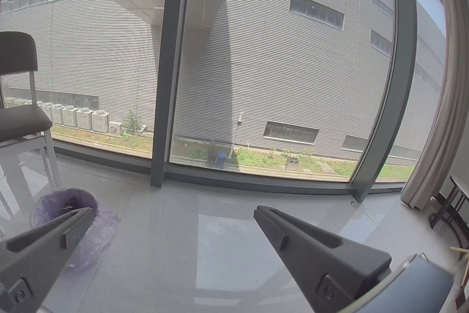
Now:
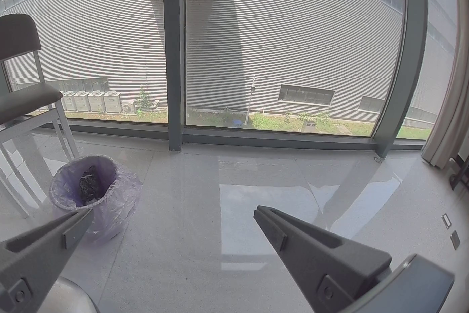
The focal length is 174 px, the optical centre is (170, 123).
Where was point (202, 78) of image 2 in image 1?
[191, 109]
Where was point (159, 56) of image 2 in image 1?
[151, 83]
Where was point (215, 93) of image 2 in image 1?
[202, 126]
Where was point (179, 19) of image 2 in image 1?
[174, 52]
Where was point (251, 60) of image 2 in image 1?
[240, 96]
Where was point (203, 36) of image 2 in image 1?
[196, 70]
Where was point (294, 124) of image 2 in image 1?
[277, 160]
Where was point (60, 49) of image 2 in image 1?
[54, 62]
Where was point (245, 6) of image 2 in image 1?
[239, 44]
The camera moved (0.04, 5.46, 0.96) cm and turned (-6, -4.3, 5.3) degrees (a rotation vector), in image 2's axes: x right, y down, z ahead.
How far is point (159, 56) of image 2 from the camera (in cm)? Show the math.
Match in image 1: (151, 83)
Lens distortion: small
Corrected for the turn = (151, 83) rotated by (6, 4.3, -5.3) degrees = (159, 65)
Parallax in y = 65 − 56 = 9 px, too small to triangulate
Estimated depth ≈ 87.2 cm
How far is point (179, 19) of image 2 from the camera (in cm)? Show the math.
Match in image 1: (174, 52)
Lens distortion: too large to triangulate
Estimated depth ≈ 62.7 cm
